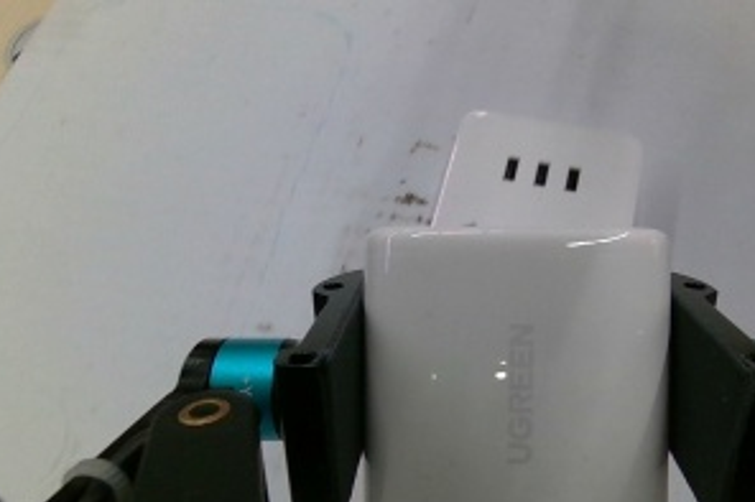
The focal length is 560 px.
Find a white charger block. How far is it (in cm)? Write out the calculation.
Position in the image: (516, 317)
Endpoints: (371, 393), (664, 393)
Size in pixels = 664 - 371 = 293 px
Real size ≈ 3.9 cm
Depth = focal length * real size / size in pixels = 560 * 3.9 / 293 = 7.5 cm
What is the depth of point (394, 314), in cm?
7.3
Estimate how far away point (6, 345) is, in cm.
26.7
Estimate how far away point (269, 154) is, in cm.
29.7
